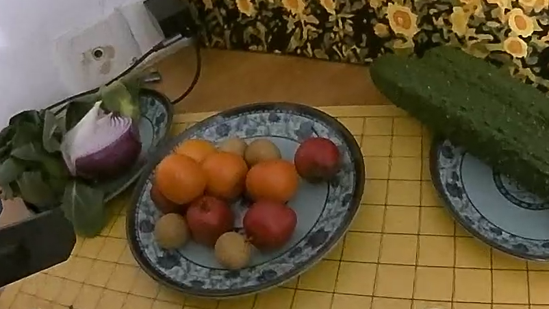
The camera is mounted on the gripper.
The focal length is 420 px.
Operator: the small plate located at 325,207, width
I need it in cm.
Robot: 17.3 cm
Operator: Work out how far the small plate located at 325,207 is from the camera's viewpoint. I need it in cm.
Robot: 27.4 cm
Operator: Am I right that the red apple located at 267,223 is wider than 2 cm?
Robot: yes
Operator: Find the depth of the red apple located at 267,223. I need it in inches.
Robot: 9.9 in
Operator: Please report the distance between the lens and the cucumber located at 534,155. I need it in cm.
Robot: 19.8 cm
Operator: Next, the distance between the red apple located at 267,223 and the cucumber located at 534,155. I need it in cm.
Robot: 16.6 cm
